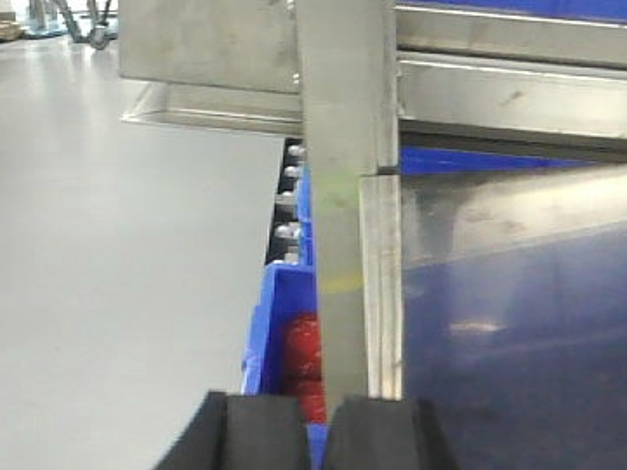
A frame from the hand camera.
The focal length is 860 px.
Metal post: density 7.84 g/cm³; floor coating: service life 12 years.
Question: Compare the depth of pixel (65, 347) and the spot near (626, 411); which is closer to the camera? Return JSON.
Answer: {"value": "spot near (626, 411)"}

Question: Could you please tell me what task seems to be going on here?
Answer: Picking items from a bin

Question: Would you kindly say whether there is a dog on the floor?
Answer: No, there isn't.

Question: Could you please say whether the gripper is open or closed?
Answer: It looks nearly closed.

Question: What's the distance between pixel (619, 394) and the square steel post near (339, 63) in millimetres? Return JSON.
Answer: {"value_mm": 292}

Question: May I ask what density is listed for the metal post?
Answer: 7.84 g/cm³

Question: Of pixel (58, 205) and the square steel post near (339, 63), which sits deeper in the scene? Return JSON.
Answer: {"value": "pixel (58, 205)"}

